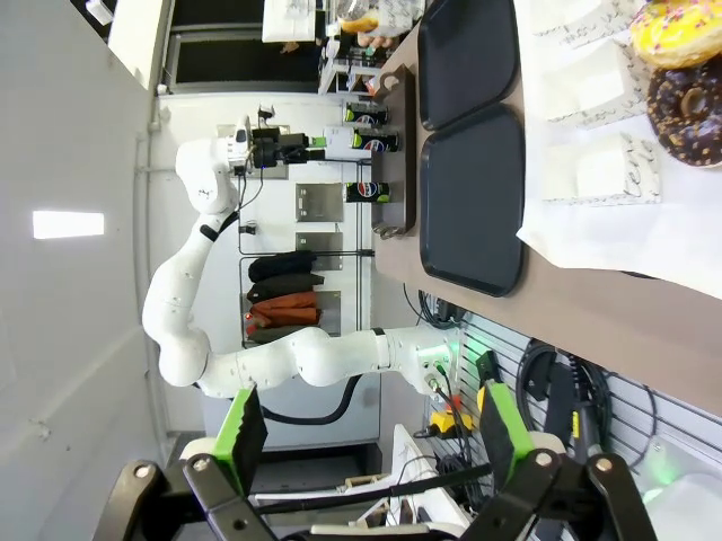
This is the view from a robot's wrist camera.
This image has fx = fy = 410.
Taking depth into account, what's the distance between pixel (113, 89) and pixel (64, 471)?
2904 millimetres
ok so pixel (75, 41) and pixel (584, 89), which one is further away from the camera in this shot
pixel (75, 41)
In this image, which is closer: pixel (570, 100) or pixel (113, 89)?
pixel (570, 100)
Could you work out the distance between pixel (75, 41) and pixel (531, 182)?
3048 millimetres
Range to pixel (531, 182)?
412 millimetres
